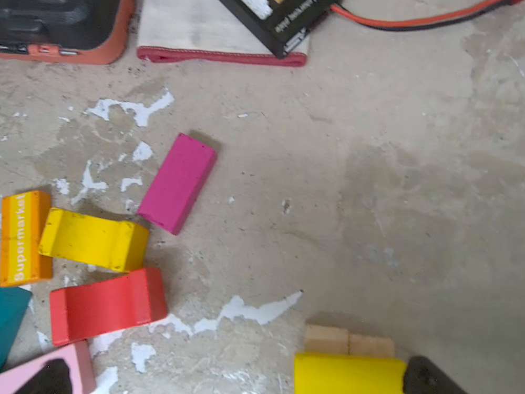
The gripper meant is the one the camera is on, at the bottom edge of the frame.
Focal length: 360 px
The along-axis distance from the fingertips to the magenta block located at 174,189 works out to 148 mm.
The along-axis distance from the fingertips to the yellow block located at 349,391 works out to 53 mm.
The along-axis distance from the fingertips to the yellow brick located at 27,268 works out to 125 mm.
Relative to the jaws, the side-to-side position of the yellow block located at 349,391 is 59 mm to the right.
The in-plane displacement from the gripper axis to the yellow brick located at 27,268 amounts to 135 mm to the left and 69 mm down.
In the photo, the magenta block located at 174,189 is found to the left of the gripper.
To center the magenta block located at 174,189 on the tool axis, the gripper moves 37 mm to the left and 26 mm down.
